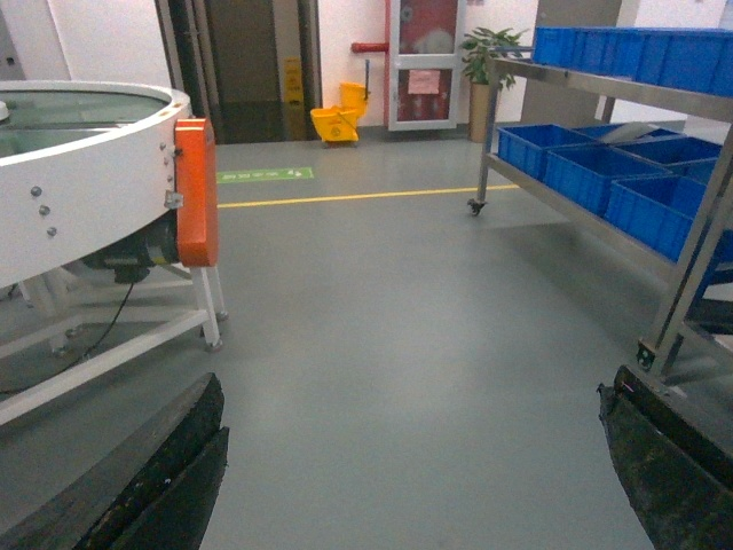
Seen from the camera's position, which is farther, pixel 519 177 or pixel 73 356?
pixel 519 177

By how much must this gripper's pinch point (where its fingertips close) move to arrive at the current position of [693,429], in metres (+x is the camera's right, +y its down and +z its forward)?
(0.047, 0.003, -0.019)

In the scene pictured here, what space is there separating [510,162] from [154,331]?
1945mm

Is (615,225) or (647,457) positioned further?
(615,225)

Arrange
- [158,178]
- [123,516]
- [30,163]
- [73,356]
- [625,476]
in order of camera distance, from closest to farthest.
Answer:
[123,516] < [625,476] < [30,163] < [158,178] < [73,356]

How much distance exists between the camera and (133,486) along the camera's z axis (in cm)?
7.0

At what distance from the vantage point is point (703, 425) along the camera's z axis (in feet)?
0.276

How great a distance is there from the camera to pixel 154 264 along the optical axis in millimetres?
1378

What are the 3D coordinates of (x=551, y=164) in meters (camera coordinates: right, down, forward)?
(0.808, -0.565, 2.144)

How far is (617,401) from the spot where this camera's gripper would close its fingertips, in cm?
4.3

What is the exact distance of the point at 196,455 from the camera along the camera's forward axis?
0.285ft

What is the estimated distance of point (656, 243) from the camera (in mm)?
1597

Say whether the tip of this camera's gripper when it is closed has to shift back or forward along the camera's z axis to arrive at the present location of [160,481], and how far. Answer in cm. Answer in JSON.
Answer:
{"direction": "back", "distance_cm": 2.3}

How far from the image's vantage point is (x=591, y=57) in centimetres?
199.7

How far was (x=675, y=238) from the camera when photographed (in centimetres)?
151.8

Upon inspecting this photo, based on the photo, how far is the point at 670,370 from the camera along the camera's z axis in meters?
1.636

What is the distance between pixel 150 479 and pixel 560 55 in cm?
259.4

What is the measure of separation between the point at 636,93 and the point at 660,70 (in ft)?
0.293

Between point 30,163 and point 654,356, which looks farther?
point 654,356

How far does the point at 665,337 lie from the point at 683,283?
0.626 ft

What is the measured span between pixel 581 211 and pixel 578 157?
444mm

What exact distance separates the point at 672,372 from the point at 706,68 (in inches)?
38.96

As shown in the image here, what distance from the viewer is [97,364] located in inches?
55.80

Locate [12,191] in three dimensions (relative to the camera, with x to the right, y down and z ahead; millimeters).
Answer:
(-726, -187, 917)

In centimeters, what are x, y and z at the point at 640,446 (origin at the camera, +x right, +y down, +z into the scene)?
(5.0, 3.0, 8.7)

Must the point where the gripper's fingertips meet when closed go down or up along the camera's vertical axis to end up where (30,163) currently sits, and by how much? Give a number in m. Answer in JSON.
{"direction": "up", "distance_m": 0.272}

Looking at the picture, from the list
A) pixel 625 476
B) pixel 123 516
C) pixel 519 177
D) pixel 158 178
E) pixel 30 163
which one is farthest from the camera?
pixel 519 177
